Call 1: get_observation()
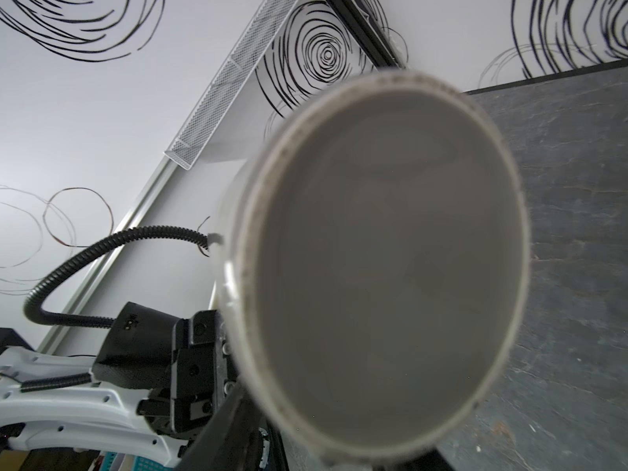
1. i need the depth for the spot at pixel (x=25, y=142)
477 millimetres
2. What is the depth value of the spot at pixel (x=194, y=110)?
505 millimetres
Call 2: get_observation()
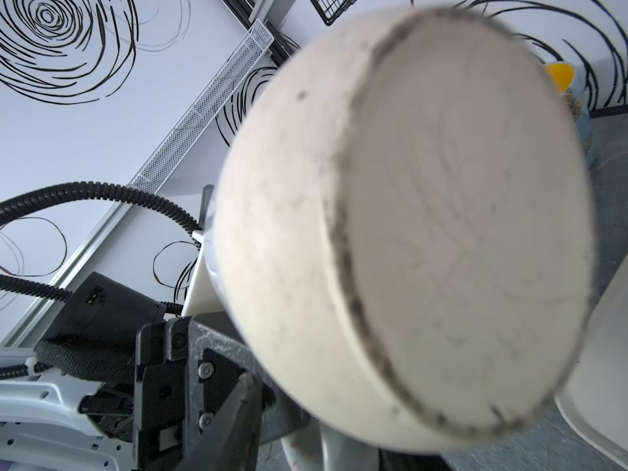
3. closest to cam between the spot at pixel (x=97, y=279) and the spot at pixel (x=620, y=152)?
The spot at pixel (x=97, y=279)
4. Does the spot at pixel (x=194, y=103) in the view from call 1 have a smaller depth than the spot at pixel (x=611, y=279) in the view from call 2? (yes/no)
No
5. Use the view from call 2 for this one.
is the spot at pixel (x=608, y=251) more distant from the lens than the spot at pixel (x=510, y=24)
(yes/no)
No
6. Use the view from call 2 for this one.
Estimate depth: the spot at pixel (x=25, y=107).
508 millimetres
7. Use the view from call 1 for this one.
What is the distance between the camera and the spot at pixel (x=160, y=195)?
577 millimetres
